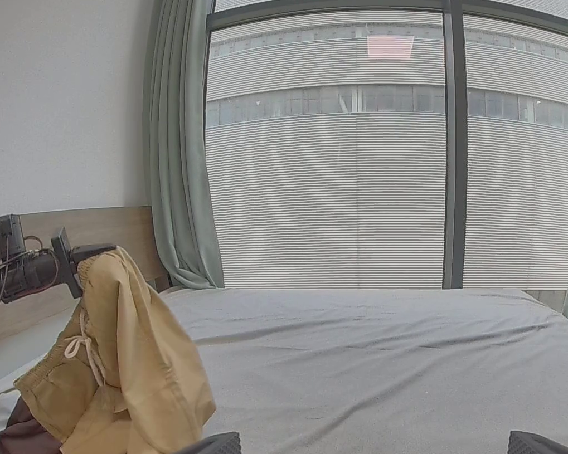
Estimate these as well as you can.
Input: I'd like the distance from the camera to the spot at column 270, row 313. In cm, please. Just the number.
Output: 113.3
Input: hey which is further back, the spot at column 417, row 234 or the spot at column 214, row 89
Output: spot at column 214, row 89
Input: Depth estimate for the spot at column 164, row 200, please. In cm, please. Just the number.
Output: 158.9
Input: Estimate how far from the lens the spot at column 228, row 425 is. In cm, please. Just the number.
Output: 48.5
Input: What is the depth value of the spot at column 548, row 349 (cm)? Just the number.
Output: 53.4
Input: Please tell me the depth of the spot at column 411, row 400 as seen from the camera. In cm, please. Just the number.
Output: 47.1
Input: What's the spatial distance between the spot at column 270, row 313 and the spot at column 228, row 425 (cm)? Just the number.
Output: 65.2
